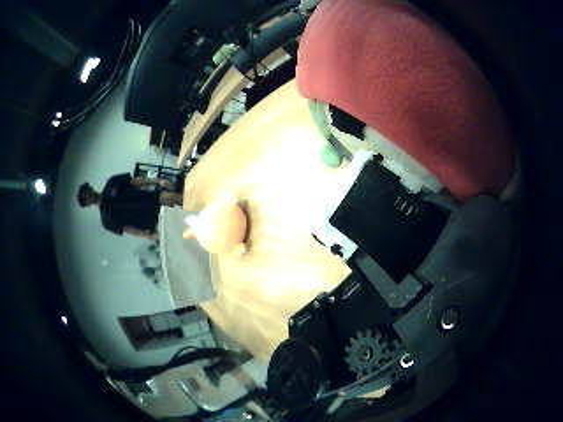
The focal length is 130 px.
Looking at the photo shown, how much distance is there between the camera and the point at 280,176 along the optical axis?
0.785 ft

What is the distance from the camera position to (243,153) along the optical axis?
0.321 metres

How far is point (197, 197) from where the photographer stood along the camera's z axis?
0.527 m

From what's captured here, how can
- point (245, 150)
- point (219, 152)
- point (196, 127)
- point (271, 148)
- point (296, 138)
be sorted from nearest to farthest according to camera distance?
point (296, 138) < point (271, 148) < point (245, 150) < point (219, 152) < point (196, 127)

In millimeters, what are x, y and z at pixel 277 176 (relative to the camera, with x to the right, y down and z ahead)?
(-9, -58, 244)

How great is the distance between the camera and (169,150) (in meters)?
2.220

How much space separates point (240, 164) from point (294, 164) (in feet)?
0.562

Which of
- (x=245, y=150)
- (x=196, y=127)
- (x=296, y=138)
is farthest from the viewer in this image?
(x=196, y=127)

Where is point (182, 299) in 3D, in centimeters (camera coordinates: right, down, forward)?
(-31.6, 29.2, 29.7)

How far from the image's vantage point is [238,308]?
31.0cm

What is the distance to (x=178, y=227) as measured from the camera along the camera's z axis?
345 millimetres

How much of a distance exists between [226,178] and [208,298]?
16.38 inches

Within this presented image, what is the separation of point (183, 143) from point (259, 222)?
0.849 meters

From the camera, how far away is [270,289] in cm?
24.0

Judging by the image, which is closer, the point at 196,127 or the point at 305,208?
the point at 305,208

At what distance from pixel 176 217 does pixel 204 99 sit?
512 millimetres

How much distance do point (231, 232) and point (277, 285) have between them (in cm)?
13.3

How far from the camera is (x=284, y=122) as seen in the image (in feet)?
0.792

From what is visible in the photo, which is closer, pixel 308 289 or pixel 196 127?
pixel 308 289

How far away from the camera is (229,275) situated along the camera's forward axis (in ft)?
1.098

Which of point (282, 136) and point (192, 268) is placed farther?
point (192, 268)

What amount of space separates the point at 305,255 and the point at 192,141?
2.180 feet

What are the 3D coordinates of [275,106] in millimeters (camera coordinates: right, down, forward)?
(-15, -237, 261)
